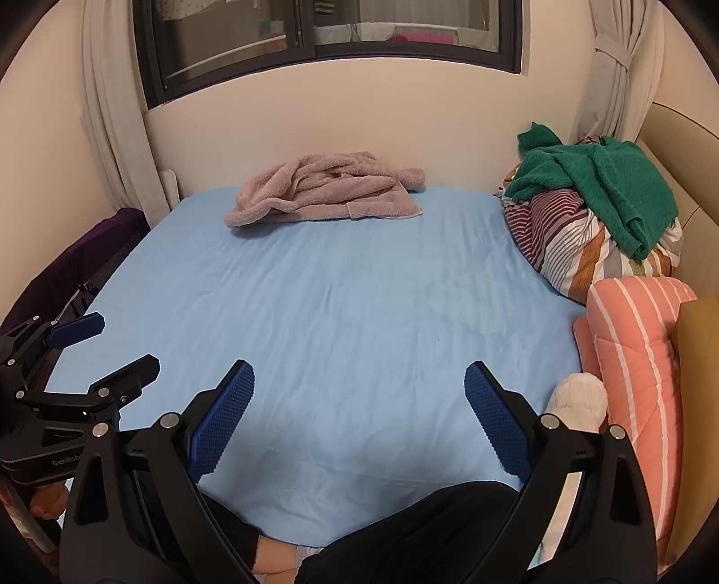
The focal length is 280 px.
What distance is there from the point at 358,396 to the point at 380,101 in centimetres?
87.3

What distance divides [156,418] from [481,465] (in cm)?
60.0

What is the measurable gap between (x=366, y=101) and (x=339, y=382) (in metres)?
0.854

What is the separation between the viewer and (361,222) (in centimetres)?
79.5

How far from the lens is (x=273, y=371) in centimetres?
47.8

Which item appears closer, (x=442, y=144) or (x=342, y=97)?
(x=342, y=97)

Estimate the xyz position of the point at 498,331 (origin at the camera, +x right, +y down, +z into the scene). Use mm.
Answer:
(284, 85, 512)

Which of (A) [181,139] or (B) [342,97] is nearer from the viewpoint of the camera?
(B) [342,97]

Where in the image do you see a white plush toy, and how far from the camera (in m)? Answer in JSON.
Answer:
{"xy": [579, 400], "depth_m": 0.295}

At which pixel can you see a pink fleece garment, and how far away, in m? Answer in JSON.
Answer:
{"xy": [328, 188], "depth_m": 0.804}

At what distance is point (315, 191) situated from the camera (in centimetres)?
80.9

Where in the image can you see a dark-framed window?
(328, 41)

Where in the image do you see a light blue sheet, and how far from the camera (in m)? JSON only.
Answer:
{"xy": [341, 287], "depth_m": 0.616}

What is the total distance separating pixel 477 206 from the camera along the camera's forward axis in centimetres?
84.8

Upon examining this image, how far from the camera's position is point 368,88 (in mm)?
740

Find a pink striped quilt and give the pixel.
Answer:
[639, 340]

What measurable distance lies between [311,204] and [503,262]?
57.9 cm

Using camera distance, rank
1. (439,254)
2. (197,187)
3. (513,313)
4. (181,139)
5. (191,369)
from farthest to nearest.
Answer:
(197,187), (181,139), (439,254), (513,313), (191,369)

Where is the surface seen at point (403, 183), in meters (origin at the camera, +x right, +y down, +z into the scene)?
(0.144, -0.349, 0.858)

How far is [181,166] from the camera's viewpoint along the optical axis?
1.018 m

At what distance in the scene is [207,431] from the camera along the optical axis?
71 mm

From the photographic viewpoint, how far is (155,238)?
2.821 ft

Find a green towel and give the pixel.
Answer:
(603,183)
